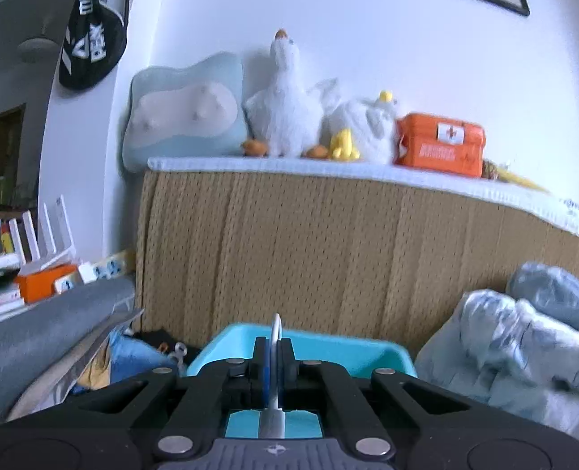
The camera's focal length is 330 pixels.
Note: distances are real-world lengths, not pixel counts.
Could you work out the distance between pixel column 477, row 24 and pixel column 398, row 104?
43.8 cm

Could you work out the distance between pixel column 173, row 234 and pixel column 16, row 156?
313.6 cm

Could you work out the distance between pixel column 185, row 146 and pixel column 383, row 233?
45.3 cm

